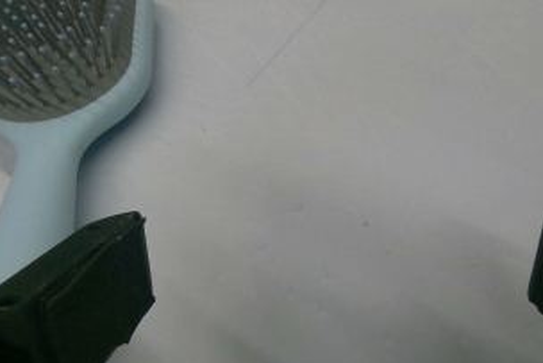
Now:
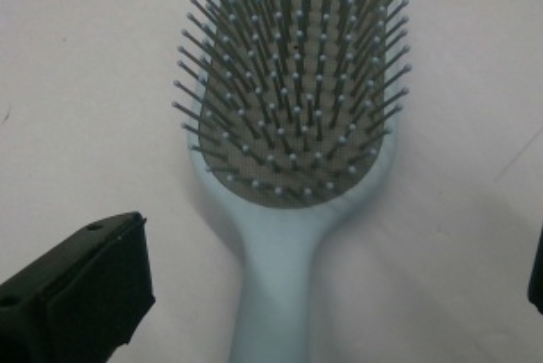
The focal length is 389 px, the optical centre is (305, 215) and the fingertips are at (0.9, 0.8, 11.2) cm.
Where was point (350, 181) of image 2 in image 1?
[103, 89]
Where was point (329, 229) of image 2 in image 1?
[94, 133]
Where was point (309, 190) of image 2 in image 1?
[67, 101]
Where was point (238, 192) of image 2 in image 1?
[8, 117]
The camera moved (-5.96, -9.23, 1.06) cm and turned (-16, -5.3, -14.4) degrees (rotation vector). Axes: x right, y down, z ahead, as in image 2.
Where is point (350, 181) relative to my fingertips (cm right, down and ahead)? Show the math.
In image 1: (103, 89)
Lens distortion: small
Without the rotation = (103, 89) rotated by (16, 5.3, 14.4) degrees = (174, -88)
Parallax in y = -88 - 181 = -269 px
Pixels from centre = -88 - 215 = -303 px
Depth = (focal length * move down - pixels from centre * move ahead) / parallax = (389 * (-9.23) - (-303) * 1.06) / (-269) = (-3590.47 - (-321.18)) / (-269) = -3269.29 / (-269) = 12.2 cm
Right of the camera = (x - centre x) * depth / focal length = (350 - 305) * 12.2 / 389 = 1.4 cm
Down from the camera = (y - centre y) * depth / focal length = (181 - 215) * 12.2 / 389 = -1.1 cm
Offset = (right, down, depth) - fingertips = (1.4, -1.1, 12.2) - (0.9, 0.8, 11.2) = (0.5, -1.9, 1.0) cm
Between the fingers? maybe
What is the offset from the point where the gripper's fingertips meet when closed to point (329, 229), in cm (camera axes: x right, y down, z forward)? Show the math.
In image 1: (94, 133)
Lens distortion: small
Without the rotation = (94, 133) rotated by (16, 5.3, 14.4) degrees = (158, -35)
Parallax in y = -35 - 229 = -264 px
Pixels from centre = -35 - 215 = -250 px
Depth = (focal length * move down - pixels from centre * move ahead) / parallax = (389 * (-9.23) - (-250) * 1.06) / (-264) = (-3590.47 - (-265)) / (-264) = -3325.47 / (-264) = 12.6 cm
Right of the camera = (x - centre x) * depth / focal length = (329 - 305) * 12.6 / 389 = 0.8 cm
Down from the camera = (y - centre y) * depth / focal length = (229 - 215) * 12.6 / 389 = 0.5 cm
Offset = (right, down, depth) - fingertips = (0.8, 0.5, 12.6) - (0.9, 0.8, 11.2) = (-0.1, -0.3, 1.4) cm
Between the fingers? maybe
